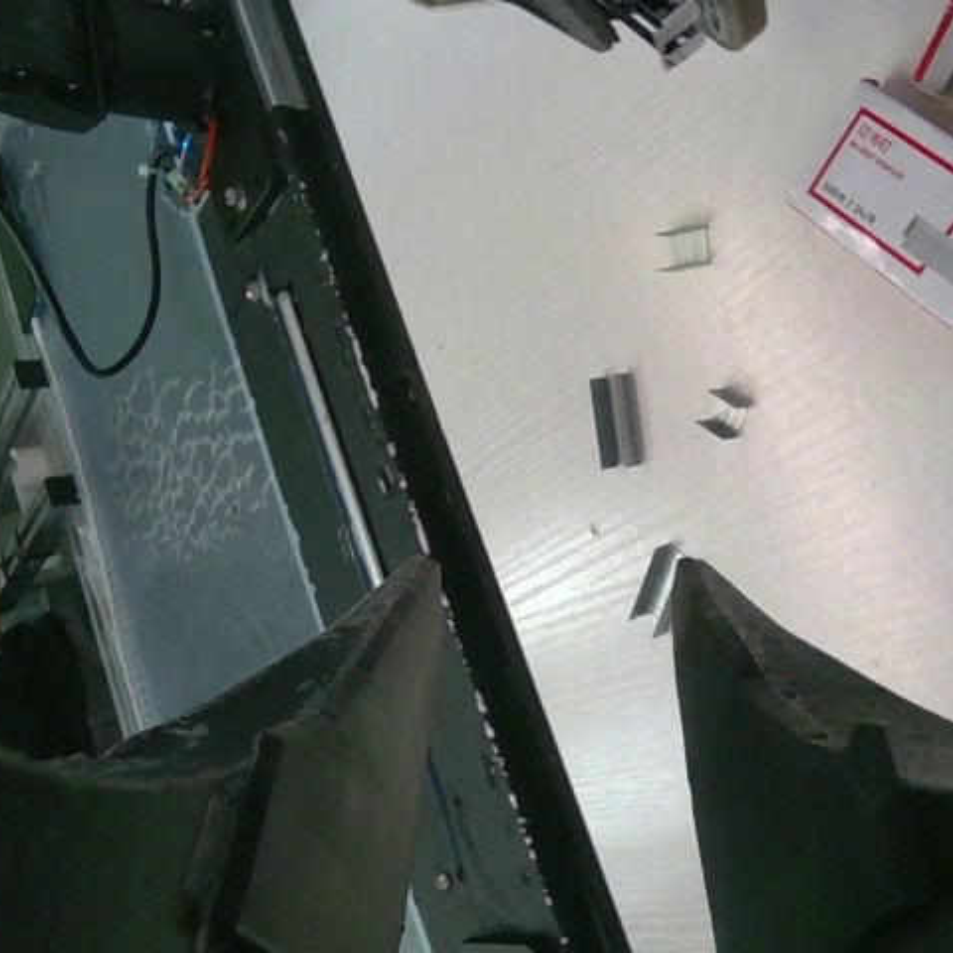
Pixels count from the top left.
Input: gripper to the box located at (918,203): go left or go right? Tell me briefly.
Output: Right, that's it.
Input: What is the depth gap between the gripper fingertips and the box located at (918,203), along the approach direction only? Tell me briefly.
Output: The box located at (918,203) is 11.9 centimetres ahead.
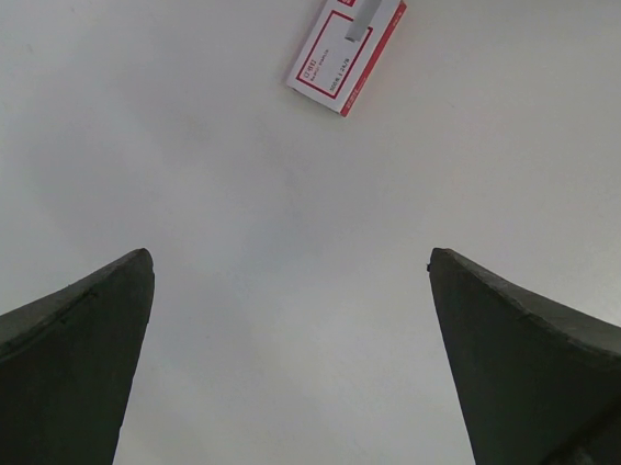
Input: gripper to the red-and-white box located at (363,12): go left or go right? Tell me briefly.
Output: Right, that's it.
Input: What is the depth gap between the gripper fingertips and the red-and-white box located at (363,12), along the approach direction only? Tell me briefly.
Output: The red-and-white box located at (363,12) is 16.3 centimetres ahead.
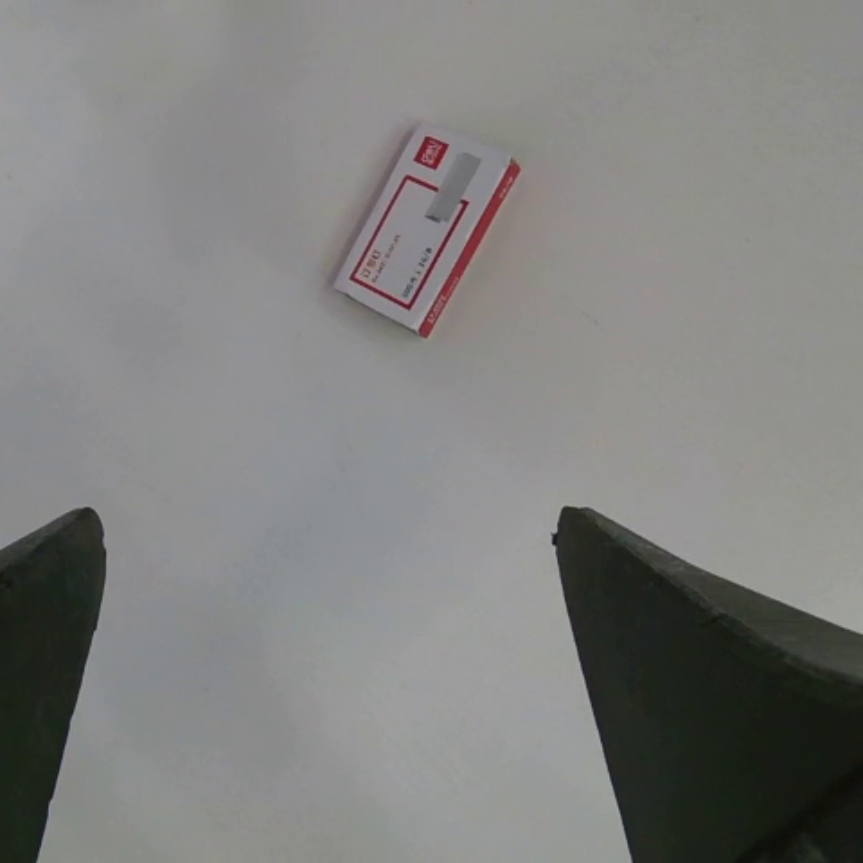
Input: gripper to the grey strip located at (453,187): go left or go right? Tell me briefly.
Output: Right, that's it.
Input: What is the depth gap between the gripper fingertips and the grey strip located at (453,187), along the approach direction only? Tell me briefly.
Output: The grey strip located at (453,187) is 16.4 centimetres ahead.
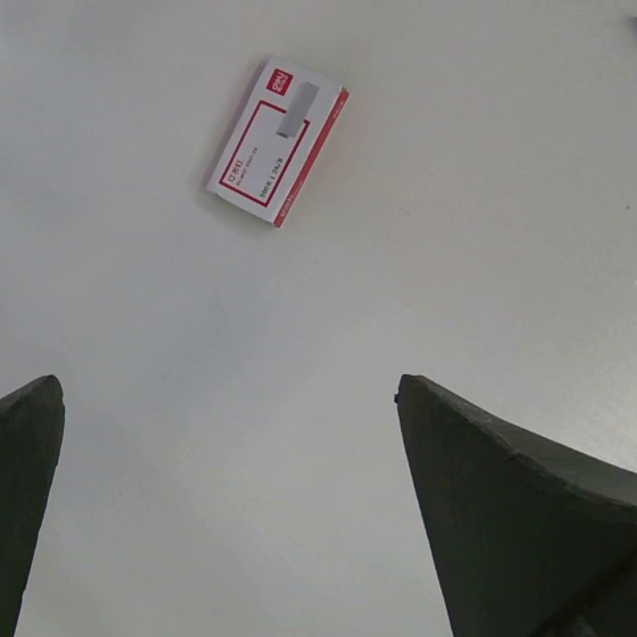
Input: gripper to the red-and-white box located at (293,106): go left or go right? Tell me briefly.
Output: Right, that's it.
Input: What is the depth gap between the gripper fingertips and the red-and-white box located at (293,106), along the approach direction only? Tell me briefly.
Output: The red-and-white box located at (293,106) is 16.0 centimetres ahead.
